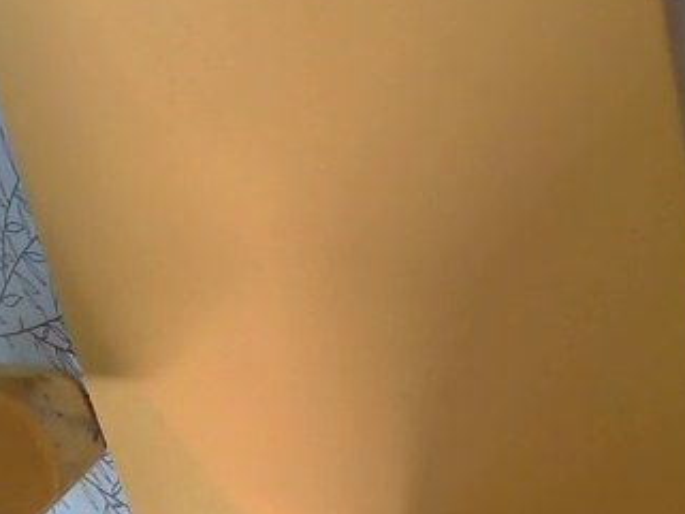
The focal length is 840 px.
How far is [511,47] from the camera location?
2.46 inches

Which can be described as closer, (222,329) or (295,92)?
(295,92)

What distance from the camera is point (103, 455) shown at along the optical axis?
14.1 centimetres

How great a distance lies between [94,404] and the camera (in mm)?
133

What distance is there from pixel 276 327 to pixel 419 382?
21 mm

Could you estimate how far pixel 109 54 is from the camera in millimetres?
101

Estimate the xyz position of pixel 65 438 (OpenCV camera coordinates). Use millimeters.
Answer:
(-43, 28, 133)

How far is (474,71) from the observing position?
65 millimetres

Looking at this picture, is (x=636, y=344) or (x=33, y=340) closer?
(x=636, y=344)

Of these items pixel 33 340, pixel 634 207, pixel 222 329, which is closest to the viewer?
pixel 634 207

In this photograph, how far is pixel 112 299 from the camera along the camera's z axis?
11.8cm

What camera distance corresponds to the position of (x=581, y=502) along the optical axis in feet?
0.231

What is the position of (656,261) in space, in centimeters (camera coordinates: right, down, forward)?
(2.3, 0.0, 5.9)

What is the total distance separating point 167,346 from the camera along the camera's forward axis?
0.112 metres

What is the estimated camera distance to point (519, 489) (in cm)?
7.5

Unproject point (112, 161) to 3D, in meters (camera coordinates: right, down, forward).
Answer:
(-0.028, -0.012, 0.107)

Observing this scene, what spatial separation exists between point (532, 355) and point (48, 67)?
75 millimetres

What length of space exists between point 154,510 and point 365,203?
0.249ft

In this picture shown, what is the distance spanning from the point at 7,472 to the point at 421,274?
0.206 feet

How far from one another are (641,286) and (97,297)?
0.083 m

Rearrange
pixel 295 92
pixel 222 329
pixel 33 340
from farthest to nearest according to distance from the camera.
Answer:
pixel 33 340
pixel 222 329
pixel 295 92

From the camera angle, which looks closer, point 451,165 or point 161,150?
point 451,165

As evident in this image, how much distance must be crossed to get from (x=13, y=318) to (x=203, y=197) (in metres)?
0.070
